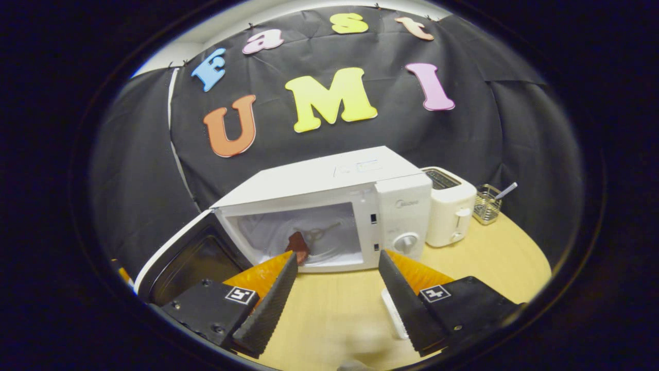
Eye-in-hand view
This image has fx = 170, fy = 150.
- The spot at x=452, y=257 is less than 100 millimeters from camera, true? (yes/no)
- No
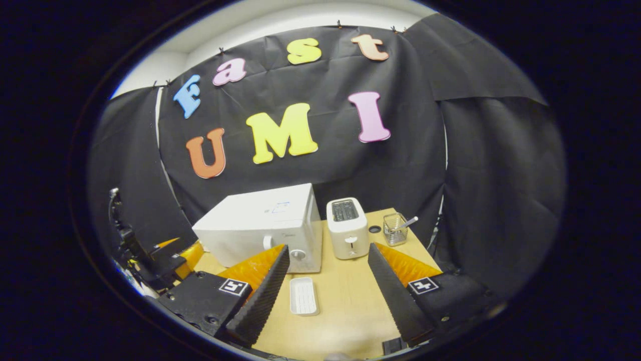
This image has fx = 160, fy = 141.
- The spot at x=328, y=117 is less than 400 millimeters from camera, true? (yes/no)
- No
